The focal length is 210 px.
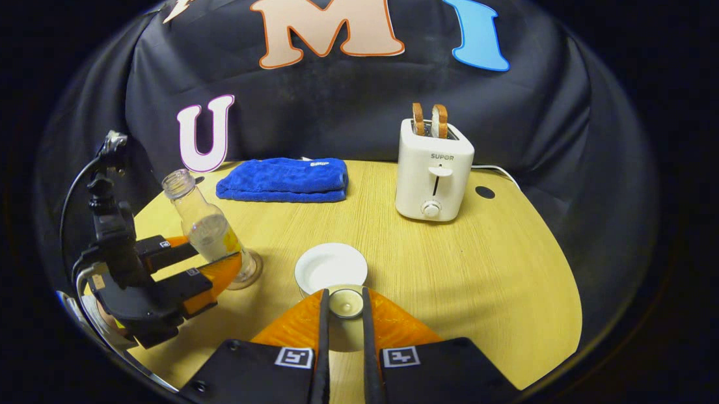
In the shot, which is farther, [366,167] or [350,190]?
[366,167]

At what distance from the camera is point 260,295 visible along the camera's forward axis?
10.06 inches

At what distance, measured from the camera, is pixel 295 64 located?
1.387ft

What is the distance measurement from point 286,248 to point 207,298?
0.197 metres

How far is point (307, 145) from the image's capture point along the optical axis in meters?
0.617

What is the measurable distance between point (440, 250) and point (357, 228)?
0.158 meters

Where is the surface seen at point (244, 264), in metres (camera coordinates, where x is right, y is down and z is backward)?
(-0.171, 0.107, -0.266)

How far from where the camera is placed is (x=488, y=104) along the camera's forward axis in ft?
1.373

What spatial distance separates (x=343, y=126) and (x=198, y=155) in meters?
0.536

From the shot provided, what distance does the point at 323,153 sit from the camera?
0.630 meters

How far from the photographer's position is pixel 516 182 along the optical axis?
51.4 centimetres

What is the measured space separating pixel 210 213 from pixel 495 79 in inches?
26.88

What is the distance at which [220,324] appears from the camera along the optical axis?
19.9 centimetres

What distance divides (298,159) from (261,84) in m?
0.308

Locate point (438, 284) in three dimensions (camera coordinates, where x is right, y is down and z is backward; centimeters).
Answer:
(11.9, 13.8, -27.1)

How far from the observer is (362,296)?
128mm

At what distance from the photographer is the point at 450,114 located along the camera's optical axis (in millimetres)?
472

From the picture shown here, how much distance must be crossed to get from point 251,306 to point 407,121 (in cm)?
51.1

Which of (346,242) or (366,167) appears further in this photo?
(366,167)

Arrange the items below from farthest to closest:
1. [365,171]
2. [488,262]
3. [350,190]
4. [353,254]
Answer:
[365,171], [350,190], [488,262], [353,254]

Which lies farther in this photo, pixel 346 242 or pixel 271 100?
pixel 271 100

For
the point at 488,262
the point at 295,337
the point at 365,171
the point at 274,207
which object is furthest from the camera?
the point at 365,171

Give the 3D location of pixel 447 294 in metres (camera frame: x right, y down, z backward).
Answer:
(0.129, 0.150, -0.254)
